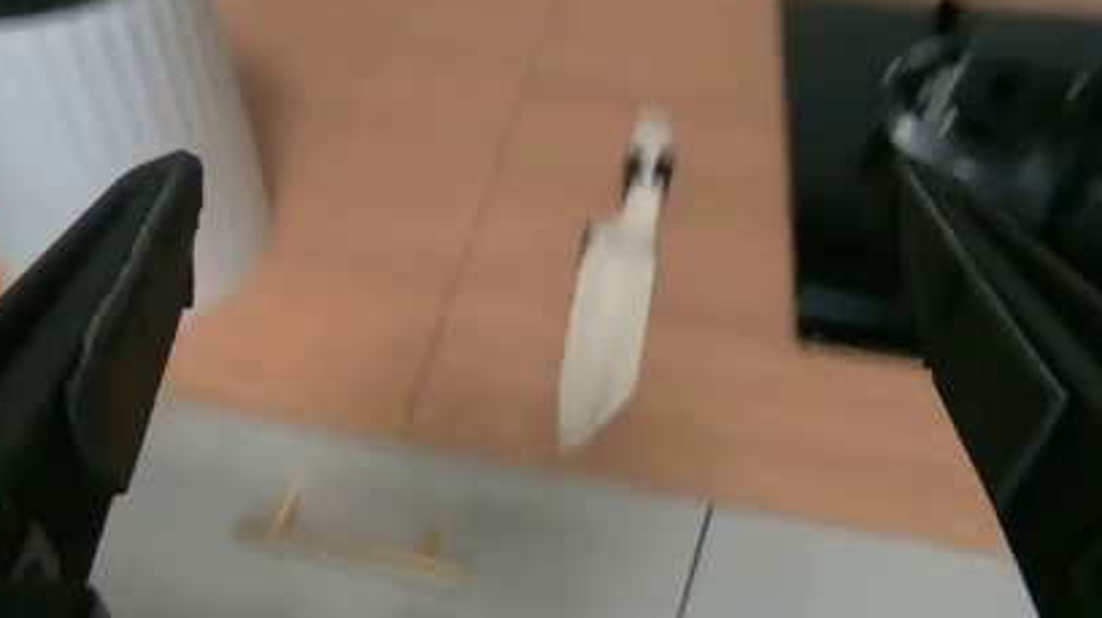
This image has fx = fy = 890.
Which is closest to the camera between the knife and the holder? the holder
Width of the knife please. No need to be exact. 41 mm
